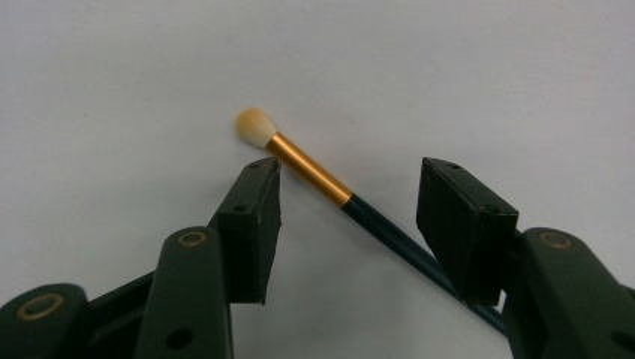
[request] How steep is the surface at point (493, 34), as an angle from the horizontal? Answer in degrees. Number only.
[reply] 0
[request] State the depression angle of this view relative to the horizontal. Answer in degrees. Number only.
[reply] 85
